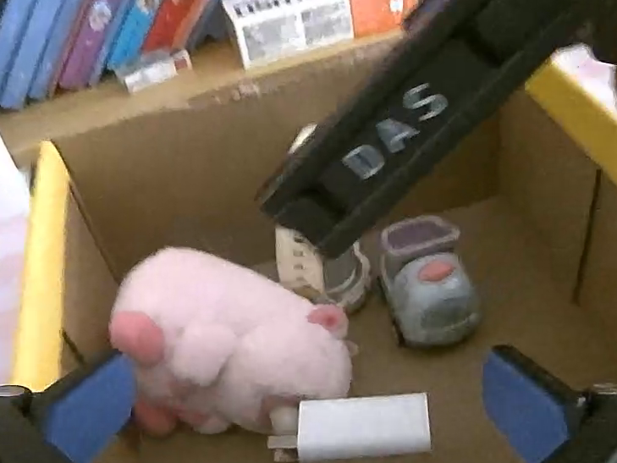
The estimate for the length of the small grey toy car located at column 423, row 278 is 6cm.
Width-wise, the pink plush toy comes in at 10cm.
